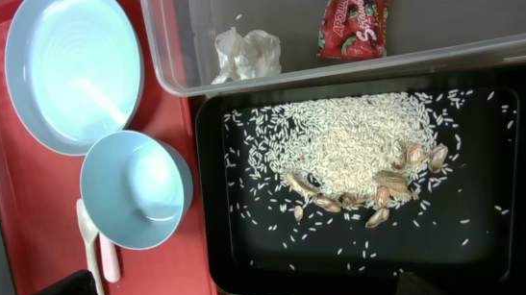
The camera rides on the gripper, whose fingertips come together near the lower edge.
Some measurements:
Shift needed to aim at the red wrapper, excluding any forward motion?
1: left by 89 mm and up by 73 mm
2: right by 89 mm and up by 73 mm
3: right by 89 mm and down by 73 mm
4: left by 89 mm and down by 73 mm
2
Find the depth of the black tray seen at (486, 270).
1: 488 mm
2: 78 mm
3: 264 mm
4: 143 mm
3
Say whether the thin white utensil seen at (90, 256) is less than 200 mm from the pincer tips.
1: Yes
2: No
2
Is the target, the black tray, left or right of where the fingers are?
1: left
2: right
2
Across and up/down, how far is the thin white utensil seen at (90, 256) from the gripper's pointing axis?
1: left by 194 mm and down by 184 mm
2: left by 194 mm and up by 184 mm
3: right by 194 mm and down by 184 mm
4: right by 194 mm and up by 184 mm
1
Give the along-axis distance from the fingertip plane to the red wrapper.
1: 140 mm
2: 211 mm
2
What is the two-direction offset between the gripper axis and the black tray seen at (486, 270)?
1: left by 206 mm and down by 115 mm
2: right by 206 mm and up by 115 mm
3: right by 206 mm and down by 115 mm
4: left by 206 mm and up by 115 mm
3
